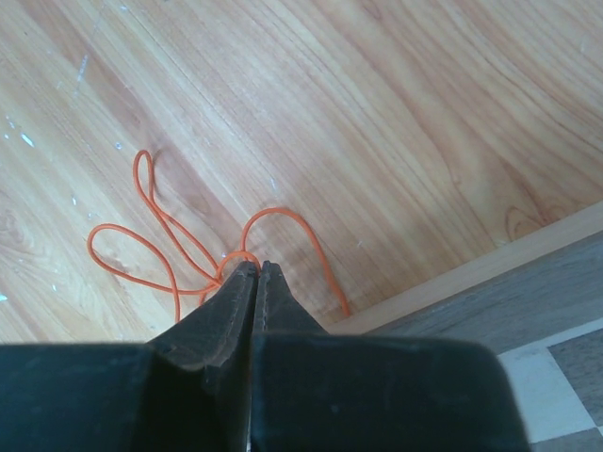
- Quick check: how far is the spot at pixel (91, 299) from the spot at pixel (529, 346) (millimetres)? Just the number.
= 196
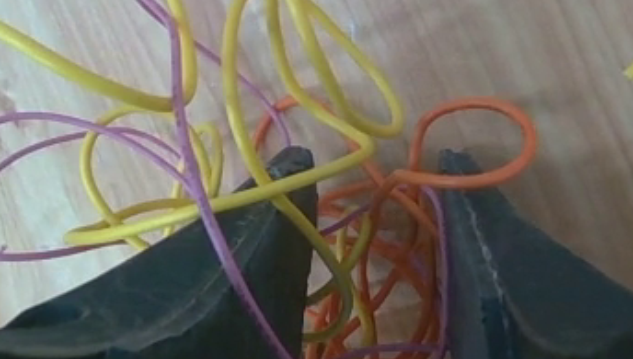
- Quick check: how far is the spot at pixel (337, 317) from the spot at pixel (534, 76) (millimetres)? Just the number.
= 57
